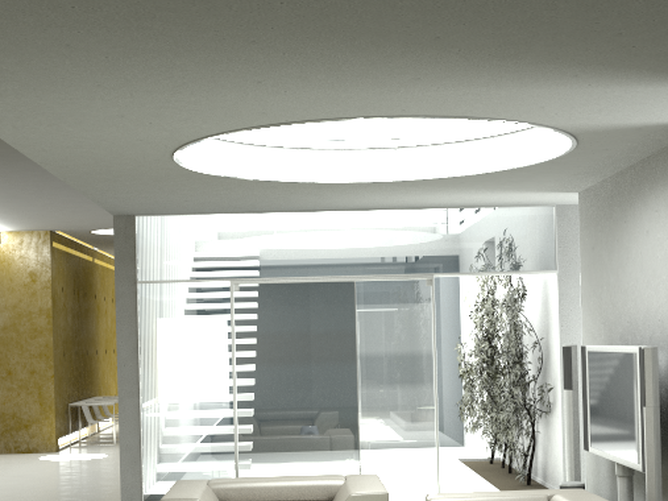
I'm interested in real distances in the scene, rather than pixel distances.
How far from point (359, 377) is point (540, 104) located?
187 inches

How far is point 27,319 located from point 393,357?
8.67m

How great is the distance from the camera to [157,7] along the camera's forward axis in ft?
13.2

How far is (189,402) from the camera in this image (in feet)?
33.4

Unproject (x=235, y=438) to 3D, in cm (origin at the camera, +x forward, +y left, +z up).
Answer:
(1010, 86, -164)

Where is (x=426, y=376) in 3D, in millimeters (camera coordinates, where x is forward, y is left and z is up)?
(10213, -810, -1106)

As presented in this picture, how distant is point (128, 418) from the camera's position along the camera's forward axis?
33.3 ft

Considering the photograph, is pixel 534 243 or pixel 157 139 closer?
pixel 157 139

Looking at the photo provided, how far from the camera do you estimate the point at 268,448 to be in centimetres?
1012

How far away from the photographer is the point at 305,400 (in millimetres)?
10163

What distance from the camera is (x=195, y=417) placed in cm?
1016

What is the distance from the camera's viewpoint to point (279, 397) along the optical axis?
400 inches

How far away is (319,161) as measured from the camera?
844cm

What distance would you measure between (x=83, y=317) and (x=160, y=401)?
396 inches

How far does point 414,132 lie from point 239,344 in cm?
296

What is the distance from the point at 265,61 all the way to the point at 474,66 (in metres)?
0.90

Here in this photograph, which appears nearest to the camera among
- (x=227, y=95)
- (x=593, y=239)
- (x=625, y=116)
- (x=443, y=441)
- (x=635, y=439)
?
(x=227, y=95)

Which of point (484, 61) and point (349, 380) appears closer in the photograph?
point (484, 61)

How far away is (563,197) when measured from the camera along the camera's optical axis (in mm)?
9852

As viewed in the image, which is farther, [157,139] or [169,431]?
[169,431]

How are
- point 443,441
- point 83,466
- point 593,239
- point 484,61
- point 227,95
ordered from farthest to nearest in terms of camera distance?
point 443,441 → point 83,466 → point 593,239 → point 227,95 → point 484,61

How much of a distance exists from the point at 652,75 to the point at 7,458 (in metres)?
13.3

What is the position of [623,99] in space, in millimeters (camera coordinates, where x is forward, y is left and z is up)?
(5810, -1422, 737)
